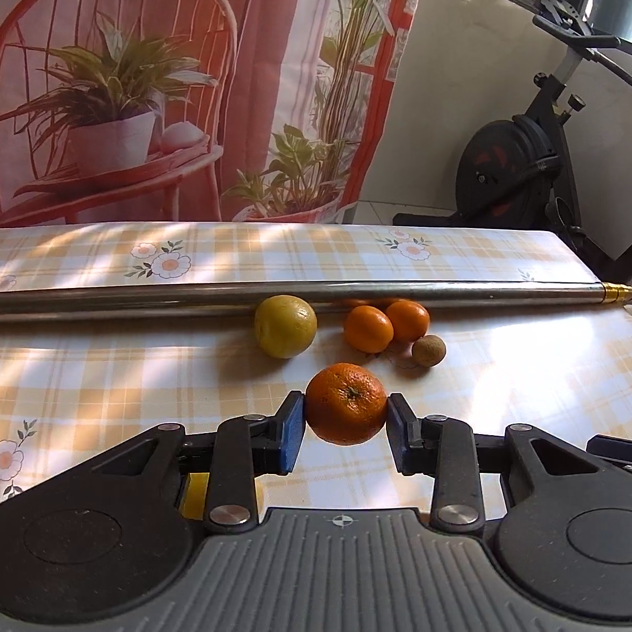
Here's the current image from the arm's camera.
- will need to grip the yellow fruit @ 286,319, how wide is it
(A) 22 millimetres
(B) 46 millimetres
- (B)
- Which is closer to the camera if you compare the exercise bike and the metal pole?
(A) the metal pole
(B) the exercise bike
- (A)
- what is distance of the yellow fruit @ 286,319 to the camera
(A) 275 millimetres
(B) 132 millimetres
(C) 573 millimetres
- (A)
